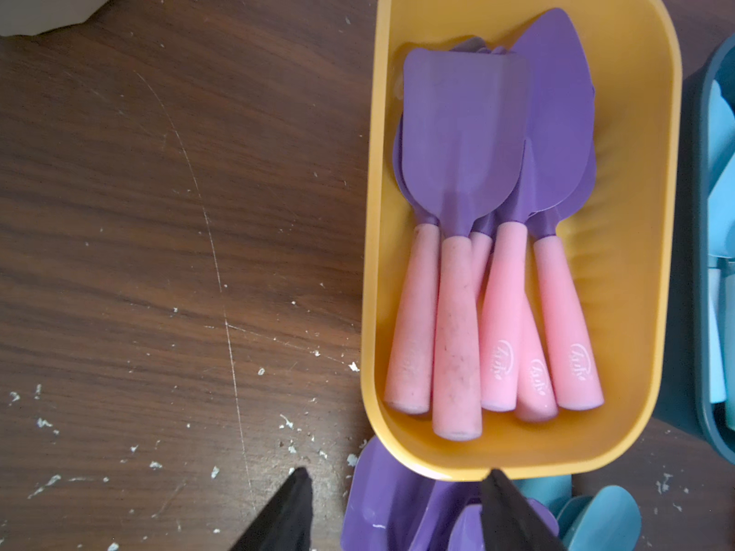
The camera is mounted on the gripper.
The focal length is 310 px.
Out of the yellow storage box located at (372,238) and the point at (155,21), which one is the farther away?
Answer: the point at (155,21)
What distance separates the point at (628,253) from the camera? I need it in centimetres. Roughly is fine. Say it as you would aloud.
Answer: seventeen centimetres
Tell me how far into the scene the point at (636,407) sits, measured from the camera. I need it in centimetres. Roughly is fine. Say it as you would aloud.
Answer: sixteen centimetres
